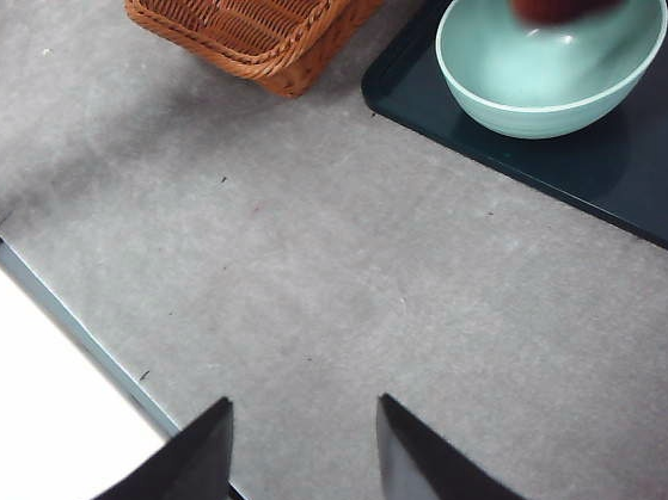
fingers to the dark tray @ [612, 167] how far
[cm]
approximately 28.4 centimeters
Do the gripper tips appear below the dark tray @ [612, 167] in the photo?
yes
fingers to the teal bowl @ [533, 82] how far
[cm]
approximately 32.2 centimeters
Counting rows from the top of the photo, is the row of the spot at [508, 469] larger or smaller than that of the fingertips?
larger
